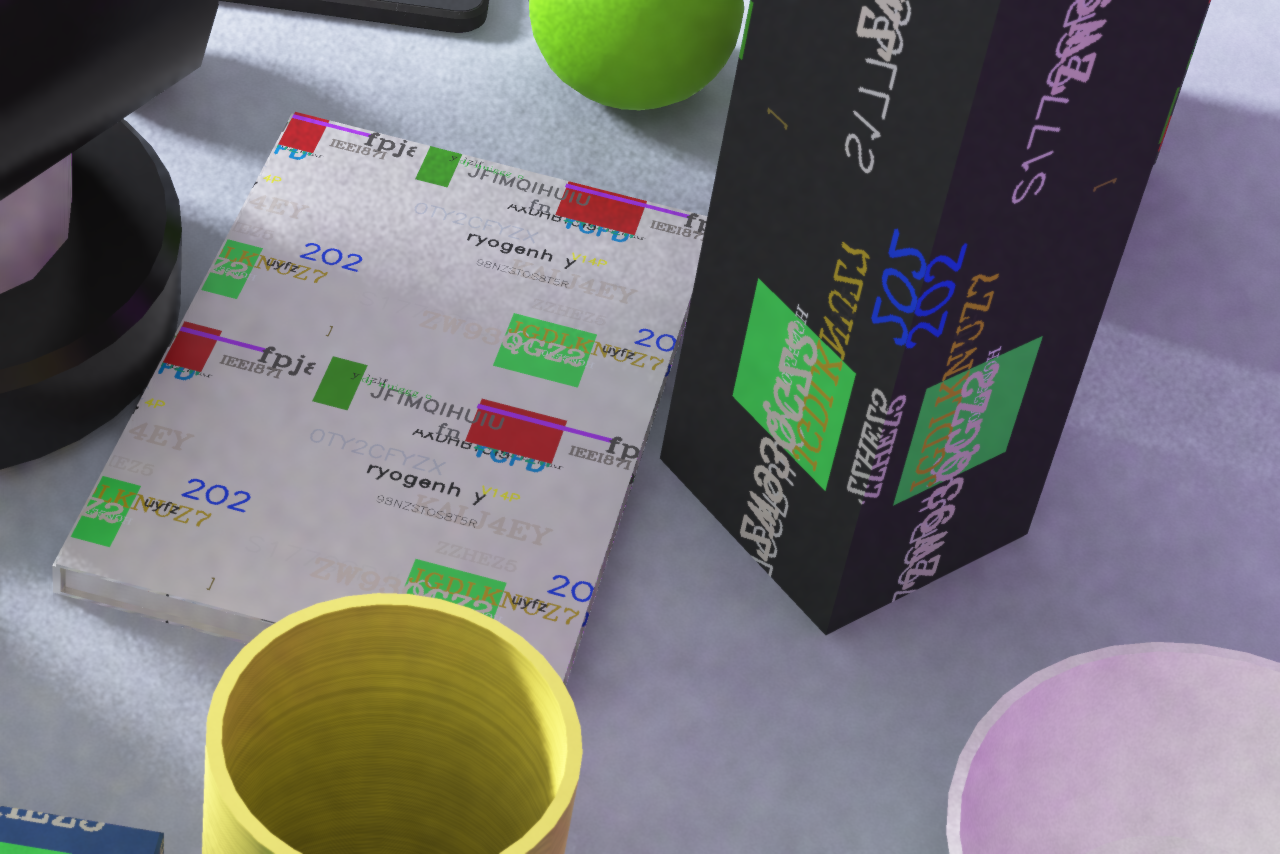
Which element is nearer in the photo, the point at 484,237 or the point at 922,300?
the point at 922,300

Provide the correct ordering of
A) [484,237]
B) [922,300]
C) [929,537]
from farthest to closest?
[484,237] → [929,537] → [922,300]

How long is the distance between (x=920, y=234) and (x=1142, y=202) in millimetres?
251

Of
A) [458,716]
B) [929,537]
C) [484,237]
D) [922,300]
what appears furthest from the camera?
[484,237]

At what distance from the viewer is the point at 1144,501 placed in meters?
0.759

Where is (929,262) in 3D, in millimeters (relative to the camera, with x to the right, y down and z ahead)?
(64, -36, 619)

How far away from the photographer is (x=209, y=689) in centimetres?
67.2

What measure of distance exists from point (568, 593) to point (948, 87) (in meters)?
0.174

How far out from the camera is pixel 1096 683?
664 millimetres

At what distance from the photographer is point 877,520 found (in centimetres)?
68.5

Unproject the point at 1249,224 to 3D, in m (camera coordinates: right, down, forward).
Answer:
(0.185, -0.062, 0.849)

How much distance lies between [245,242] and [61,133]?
0.333 ft

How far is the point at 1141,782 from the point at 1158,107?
163mm

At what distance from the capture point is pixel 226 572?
0.684 metres

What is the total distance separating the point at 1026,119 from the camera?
604mm

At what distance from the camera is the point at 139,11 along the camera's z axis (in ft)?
2.214

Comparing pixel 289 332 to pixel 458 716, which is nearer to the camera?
pixel 458 716

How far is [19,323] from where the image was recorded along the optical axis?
0.701 metres

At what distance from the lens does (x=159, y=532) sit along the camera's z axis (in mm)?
690

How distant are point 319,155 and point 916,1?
0.257 m

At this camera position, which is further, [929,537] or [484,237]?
[484,237]

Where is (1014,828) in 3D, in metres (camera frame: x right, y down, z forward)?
(0.088, 0.094, 0.654)

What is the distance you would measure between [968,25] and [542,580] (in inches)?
7.57
